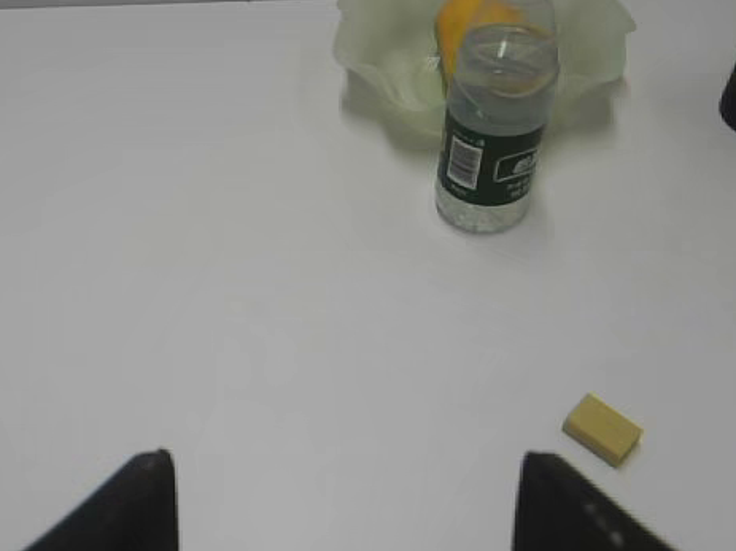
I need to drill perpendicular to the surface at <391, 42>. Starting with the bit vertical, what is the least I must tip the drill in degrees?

58°

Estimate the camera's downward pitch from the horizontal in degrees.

46°

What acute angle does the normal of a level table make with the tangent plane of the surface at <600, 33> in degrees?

30°

